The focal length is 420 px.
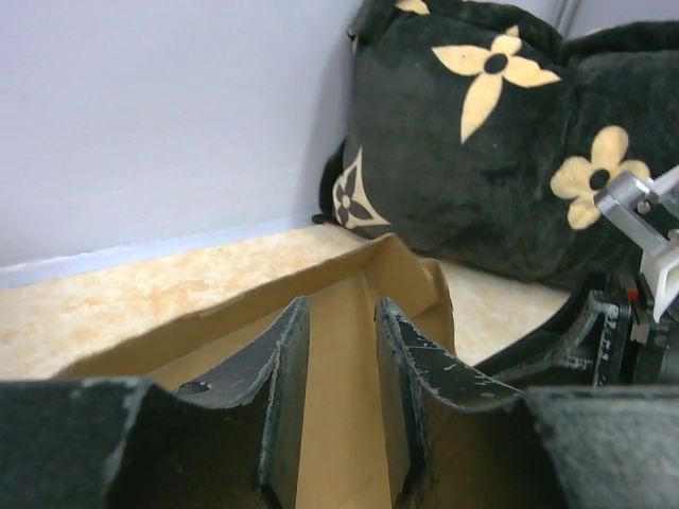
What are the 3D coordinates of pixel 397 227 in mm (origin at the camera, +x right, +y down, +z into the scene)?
(73, -39, 582)

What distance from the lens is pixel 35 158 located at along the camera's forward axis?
1.560 ft

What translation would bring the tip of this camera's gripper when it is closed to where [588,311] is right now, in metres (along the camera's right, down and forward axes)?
(0.123, 0.009, 0.060)

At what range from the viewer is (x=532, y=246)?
53.6 cm

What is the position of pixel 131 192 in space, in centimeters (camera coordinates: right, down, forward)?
(-28.7, -8.4, 55.2)

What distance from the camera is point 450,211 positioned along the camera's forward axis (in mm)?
533

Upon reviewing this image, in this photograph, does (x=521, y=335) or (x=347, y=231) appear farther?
(x=347, y=231)

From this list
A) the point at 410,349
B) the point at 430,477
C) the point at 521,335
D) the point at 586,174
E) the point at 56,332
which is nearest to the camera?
the point at 430,477

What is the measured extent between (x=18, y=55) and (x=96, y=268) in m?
0.255

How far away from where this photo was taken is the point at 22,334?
0.447m

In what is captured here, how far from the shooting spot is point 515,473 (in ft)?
0.117

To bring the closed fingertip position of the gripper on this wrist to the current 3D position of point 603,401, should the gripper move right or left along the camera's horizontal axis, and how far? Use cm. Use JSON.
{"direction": "right", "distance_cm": 2.0}

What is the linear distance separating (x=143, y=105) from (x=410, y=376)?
533 mm

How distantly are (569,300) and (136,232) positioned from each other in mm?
547

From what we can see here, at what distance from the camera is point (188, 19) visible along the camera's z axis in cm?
47.2

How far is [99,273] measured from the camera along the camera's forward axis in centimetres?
53.9

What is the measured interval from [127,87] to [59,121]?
0.276ft

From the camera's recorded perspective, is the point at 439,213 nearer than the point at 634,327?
No

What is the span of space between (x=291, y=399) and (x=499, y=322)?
50.3 centimetres

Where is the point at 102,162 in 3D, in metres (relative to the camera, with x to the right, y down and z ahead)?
(-0.303, -0.116, 0.514)

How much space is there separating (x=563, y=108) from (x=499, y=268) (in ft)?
0.729

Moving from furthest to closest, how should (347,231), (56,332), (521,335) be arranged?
1. (347,231)
2. (521,335)
3. (56,332)

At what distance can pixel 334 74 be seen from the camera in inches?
23.64

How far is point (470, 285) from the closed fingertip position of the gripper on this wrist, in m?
0.487

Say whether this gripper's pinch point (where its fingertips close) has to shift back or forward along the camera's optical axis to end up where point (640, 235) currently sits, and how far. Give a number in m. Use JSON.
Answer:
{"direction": "forward", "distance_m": 0.054}

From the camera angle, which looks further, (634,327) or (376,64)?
(376,64)

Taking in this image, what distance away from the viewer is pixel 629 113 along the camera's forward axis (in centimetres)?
46.9
